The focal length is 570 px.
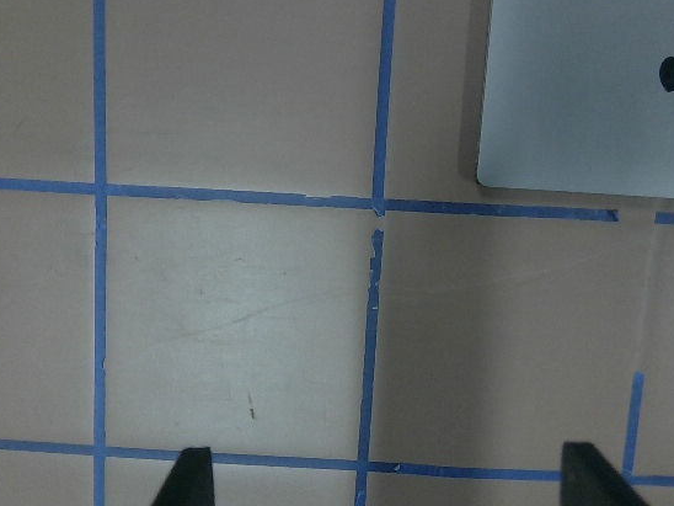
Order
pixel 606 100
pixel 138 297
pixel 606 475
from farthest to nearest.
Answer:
pixel 138 297 → pixel 606 100 → pixel 606 475

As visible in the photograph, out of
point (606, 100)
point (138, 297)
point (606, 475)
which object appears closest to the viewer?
point (606, 475)

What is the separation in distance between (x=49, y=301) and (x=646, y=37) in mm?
544

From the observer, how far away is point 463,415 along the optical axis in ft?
1.668

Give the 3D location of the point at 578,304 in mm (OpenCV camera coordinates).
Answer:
(209, 45, 492)

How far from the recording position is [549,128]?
462 millimetres

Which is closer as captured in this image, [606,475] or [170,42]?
[606,475]

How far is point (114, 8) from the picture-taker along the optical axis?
459 millimetres

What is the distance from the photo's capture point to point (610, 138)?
0.463 m

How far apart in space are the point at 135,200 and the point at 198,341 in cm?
13.3

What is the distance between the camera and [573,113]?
1.509 feet

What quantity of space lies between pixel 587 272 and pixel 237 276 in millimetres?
301

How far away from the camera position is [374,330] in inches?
19.57

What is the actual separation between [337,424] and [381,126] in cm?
26.4

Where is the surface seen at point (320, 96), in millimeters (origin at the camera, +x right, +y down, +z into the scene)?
(-14, -129, 467)

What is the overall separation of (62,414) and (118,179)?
219 millimetres

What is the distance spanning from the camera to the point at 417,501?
520mm

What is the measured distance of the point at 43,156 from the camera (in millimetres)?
478

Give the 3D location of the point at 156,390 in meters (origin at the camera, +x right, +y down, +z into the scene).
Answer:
(-0.160, 0.123, 0.508)

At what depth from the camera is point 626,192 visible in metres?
0.471

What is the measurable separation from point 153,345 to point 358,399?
0.187 metres

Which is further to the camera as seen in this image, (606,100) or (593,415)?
(593,415)
